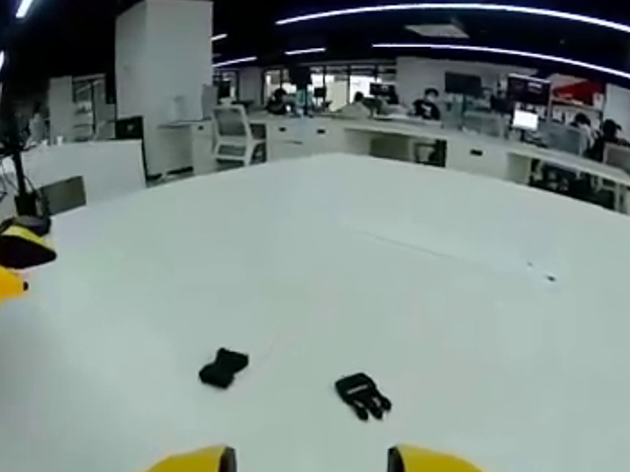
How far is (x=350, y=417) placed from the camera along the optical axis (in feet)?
0.59

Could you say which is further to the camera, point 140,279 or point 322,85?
point 322,85

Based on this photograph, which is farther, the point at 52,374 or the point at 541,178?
the point at 541,178

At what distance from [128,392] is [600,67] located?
6.33m

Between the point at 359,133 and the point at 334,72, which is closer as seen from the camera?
the point at 359,133

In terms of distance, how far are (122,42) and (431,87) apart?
4598 mm

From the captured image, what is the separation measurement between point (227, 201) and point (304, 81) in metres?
5.25

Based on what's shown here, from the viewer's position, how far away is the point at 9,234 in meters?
0.21

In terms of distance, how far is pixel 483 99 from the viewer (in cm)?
491.2

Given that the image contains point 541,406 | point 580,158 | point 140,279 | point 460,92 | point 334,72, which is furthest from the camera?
point 334,72

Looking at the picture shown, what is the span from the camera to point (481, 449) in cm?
15.4

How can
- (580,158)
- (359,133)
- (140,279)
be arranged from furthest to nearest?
(359,133) → (580,158) → (140,279)

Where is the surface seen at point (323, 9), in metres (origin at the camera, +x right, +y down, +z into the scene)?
(0.129, -3.352, 4.849)

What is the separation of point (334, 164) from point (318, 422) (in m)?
0.79

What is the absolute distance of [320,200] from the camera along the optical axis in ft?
1.94

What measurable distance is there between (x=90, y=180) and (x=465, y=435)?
85.53 inches

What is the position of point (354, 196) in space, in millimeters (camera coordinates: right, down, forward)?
(64, -65, 611)

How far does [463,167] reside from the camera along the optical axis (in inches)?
85.20

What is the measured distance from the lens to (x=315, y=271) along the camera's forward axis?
34.5cm

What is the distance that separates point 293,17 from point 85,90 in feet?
11.60

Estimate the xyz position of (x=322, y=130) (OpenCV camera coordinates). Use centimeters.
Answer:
(5.5, -82.7, 286.3)

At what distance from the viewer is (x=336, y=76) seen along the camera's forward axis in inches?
219.53

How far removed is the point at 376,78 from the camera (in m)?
5.54
